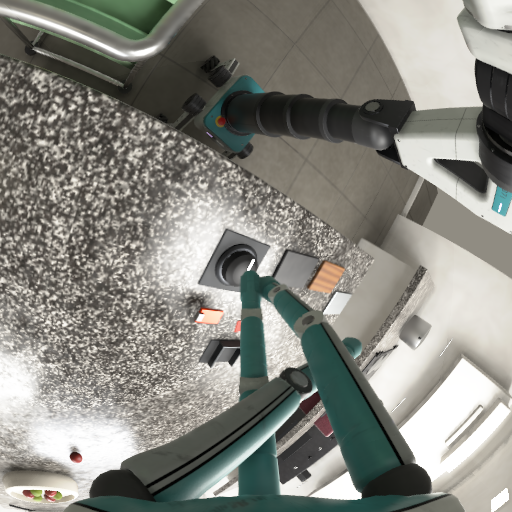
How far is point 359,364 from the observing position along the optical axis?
201.1cm

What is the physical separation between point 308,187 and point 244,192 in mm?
1537

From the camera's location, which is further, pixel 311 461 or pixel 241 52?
pixel 311 461

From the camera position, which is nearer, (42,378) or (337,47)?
(42,378)

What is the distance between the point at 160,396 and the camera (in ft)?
2.030

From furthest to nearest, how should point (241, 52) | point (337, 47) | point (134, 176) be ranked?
point (337, 47)
point (241, 52)
point (134, 176)

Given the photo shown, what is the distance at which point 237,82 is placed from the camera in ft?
2.726

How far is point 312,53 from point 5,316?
1.979 metres

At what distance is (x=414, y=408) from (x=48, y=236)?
352.2 cm

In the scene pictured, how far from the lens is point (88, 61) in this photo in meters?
0.724

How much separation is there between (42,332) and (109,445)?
23.78 inches

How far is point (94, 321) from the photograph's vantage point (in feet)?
1.323

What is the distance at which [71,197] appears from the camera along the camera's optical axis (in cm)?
29.2

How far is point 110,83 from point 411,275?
2824 millimetres

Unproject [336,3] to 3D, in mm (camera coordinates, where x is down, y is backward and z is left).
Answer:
(-1874, -1122, -598)

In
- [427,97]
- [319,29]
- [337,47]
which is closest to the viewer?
[319,29]

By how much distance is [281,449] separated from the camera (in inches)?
93.79

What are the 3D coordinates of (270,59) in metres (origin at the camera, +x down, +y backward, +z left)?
(-1.182, -1.192, -0.087)

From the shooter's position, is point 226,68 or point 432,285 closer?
point 226,68

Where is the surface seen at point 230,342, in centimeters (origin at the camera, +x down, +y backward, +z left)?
(23.1, -64.3, 6.8)

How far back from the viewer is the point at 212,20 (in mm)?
904

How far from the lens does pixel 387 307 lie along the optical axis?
2.318 m

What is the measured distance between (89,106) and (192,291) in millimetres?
391
